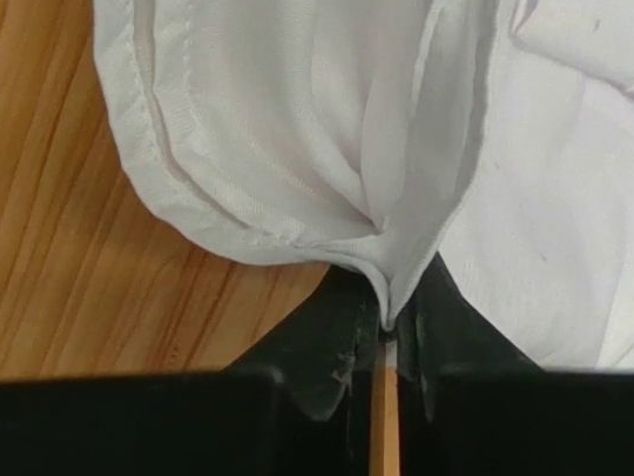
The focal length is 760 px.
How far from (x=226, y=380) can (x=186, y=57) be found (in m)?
0.126

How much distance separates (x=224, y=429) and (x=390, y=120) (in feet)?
0.447

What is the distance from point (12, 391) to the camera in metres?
0.037

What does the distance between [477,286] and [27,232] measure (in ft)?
0.415

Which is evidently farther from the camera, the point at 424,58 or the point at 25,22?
the point at 424,58

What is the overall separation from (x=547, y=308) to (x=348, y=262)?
0.432 feet

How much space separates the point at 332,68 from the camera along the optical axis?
0.533 ft

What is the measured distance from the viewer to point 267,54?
0.157 meters

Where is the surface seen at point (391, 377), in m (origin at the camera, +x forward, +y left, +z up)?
(0.094, -0.009, -0.017)

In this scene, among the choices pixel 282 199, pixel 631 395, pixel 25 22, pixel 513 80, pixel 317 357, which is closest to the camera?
pixel 631 395

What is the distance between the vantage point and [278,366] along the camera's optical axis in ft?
0.282

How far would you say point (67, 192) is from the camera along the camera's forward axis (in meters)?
0.152

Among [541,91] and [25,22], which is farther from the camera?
[541,91]

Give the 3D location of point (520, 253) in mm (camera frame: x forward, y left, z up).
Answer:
(229, -63, -5)

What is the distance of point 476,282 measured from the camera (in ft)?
0.731

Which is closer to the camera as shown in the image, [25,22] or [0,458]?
[0,458]

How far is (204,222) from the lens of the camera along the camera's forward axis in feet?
0.516

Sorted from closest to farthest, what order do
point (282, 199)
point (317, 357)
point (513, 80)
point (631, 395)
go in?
point (631, 395) < point (317, 357) < point (282, 199) < point (513, 80)

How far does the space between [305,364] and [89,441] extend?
5.2 centimetres

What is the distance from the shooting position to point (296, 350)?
3.56 inches

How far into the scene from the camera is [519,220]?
0.225 metres

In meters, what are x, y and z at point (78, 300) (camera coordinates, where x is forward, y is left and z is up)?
(0.161, 0.048, -0.012)

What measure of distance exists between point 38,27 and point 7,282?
0.049m
